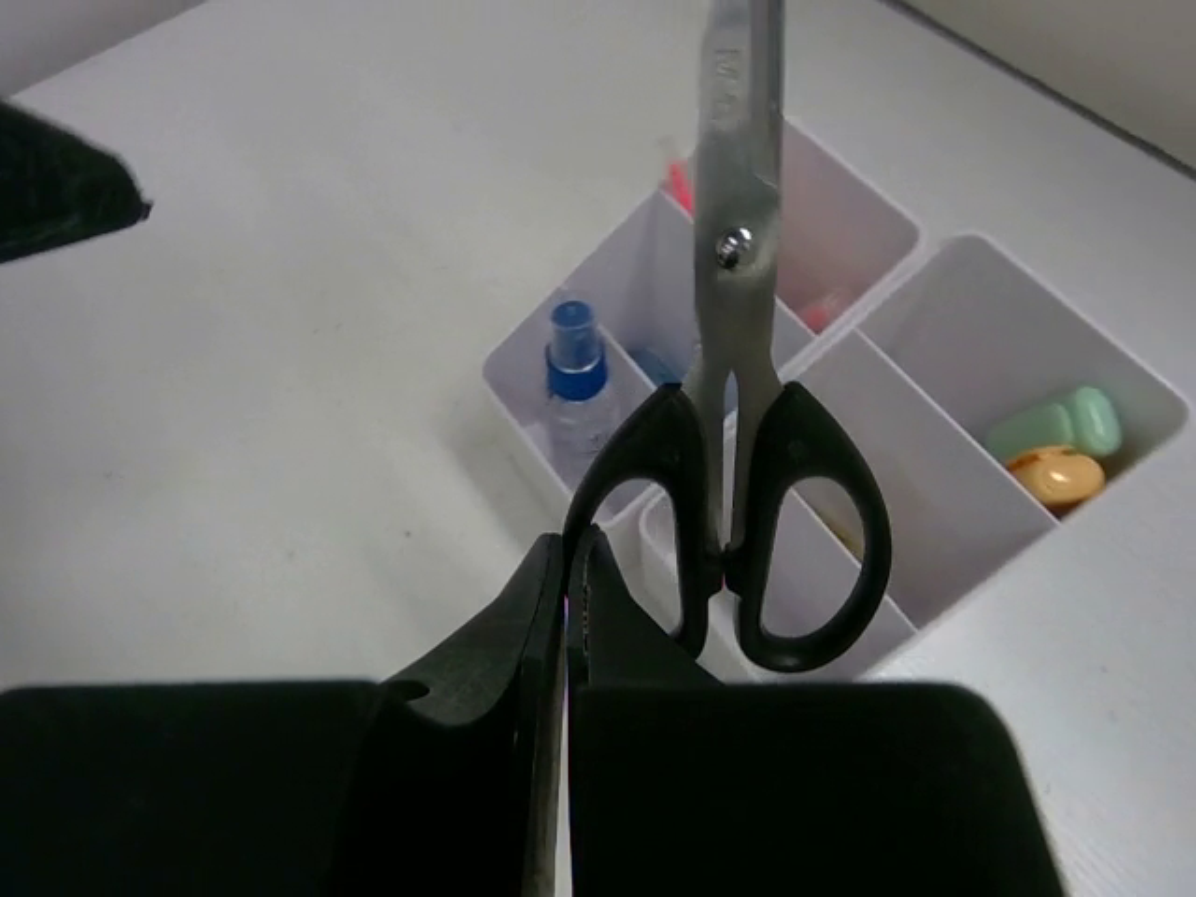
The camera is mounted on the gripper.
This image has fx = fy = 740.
Prompt: If this photo were rotated 180 degrees, would the scissors end up left of centre?
Response: yes

Prompt: Would the camera flash's light be weaker by the time it reached the blue cap at pixel (574, 355) than at the scissors?
Response: yes

Prompt: To touch the scissors and then the blue cap at pixel (574, 355), should the gripper travel to the right or left?
Response: left

Prompt: Suppose one were moved onto the camera's line of sight to the other, both keeping their distances. Which of the blue cap at pixel (574, 355) or the scissors would do the blocking?
Response: the scissors

